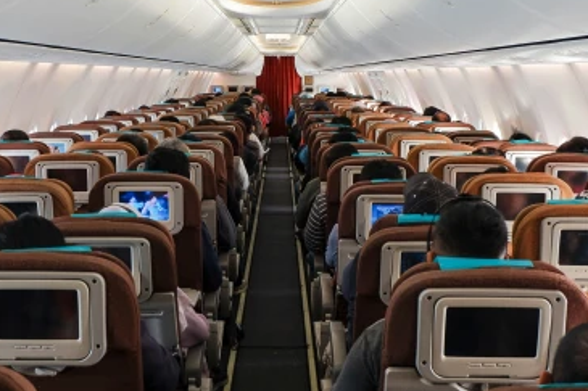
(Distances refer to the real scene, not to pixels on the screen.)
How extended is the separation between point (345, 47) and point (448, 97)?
9.11 ft

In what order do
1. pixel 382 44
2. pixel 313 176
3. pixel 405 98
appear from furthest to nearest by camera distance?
pixel 405 98, pixel 382 44, pixel 313 176

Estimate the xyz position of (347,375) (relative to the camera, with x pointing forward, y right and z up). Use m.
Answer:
(3.31, 0.21, -0.70)

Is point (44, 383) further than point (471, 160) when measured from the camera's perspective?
No

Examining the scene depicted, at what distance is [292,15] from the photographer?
18506 millimetres

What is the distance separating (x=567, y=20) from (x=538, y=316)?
3514 millimetres

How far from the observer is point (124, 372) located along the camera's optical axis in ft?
10.5

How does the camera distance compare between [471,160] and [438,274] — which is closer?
[438,274]

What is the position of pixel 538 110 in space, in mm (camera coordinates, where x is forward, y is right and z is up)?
(13403, 3886, 1362)

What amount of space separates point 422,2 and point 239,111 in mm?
11020

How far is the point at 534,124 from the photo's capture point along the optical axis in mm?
13998

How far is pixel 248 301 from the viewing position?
8.86 metres

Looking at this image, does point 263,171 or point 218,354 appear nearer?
point 218,354

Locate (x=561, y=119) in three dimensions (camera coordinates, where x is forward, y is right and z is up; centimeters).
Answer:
(1250, 395, 113)

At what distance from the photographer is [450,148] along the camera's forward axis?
887 centimetres

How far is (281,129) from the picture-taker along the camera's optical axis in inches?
1440

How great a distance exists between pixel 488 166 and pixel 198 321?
337 centimetres

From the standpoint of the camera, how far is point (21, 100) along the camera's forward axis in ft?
46.1

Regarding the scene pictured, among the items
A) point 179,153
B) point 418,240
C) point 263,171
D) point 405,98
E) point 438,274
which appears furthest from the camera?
point 405,98

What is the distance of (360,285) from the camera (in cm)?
437

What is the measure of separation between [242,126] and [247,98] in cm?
1059

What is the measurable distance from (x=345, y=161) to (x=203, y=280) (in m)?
1.81

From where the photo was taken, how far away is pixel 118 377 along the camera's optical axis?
321cm
